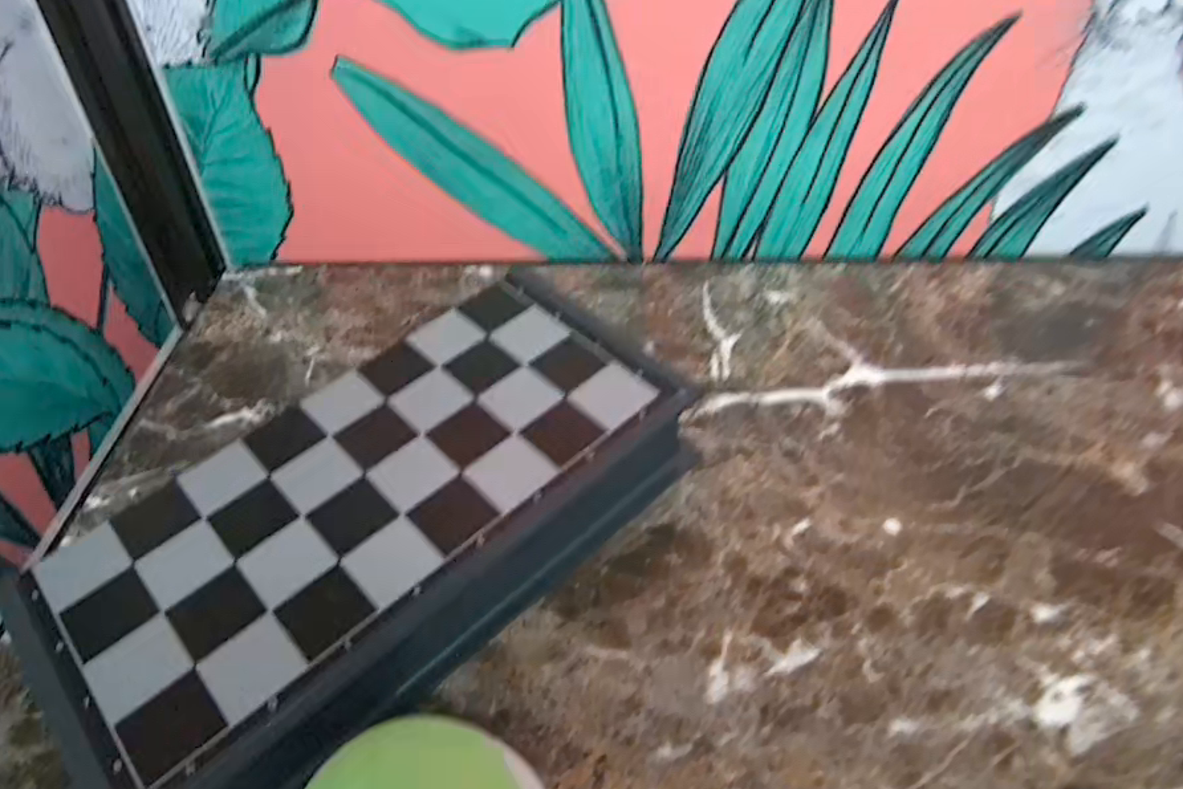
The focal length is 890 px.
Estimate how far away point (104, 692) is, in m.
0.289
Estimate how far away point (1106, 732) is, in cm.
29.9
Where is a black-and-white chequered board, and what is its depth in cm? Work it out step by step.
Position in the image: (255, 562)
Endpoints: (84, 686), (561, 321)
Size in pixels = √((561 − 84)² + (686 − 321)²) = 601 px
True size ≈ 22.4 cm
Depth = focal length × true size / size in pixels = 890 × 22.4 / 601 = 33.2 cm
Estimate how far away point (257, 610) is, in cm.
30.9
